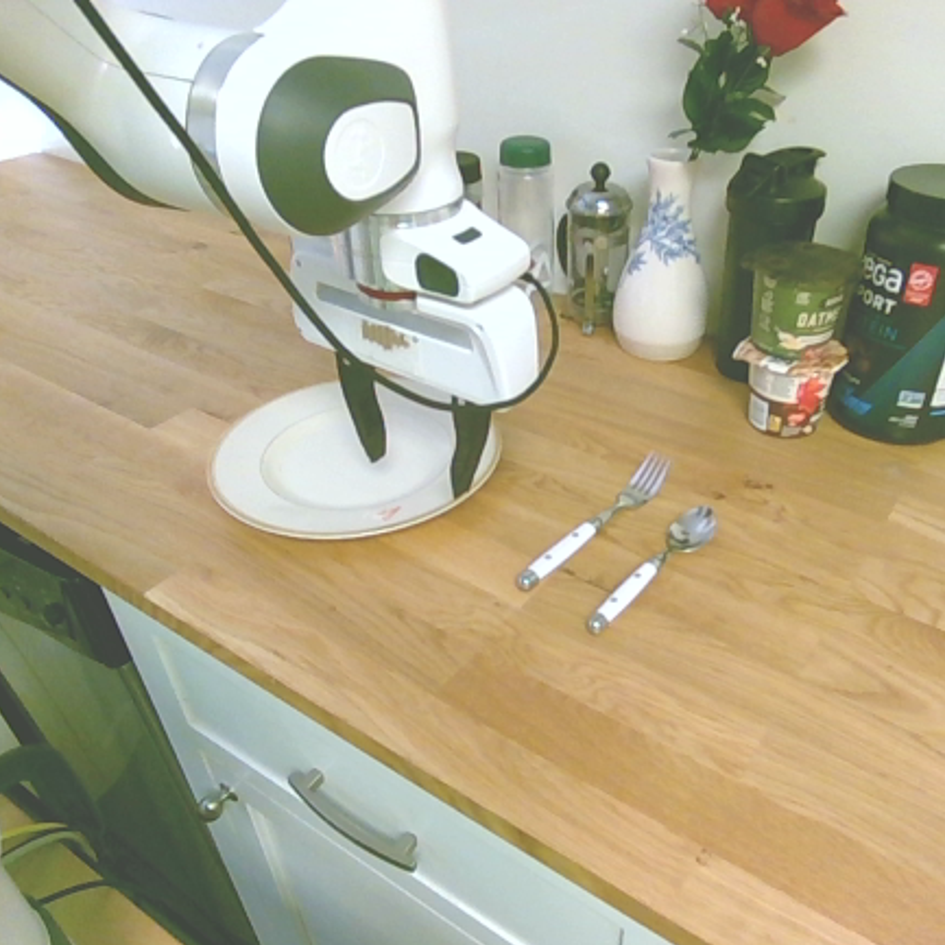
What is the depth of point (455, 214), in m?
0.533
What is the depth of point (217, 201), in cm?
44.2
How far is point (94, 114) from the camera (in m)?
0.434
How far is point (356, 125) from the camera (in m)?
0.419
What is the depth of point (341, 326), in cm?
61.1
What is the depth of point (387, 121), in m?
0.434
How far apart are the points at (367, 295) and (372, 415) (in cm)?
12.4
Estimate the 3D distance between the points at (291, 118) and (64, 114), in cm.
13.0
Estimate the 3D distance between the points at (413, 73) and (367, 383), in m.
0.238
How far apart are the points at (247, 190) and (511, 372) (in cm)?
19.2
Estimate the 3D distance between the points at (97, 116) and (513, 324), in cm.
24.8
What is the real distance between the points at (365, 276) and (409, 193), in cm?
6.1
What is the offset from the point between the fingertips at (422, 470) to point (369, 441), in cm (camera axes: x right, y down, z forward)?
-4.2, -2.3, 0.0
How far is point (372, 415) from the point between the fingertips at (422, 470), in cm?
5.7
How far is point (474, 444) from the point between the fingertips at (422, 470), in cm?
7.1
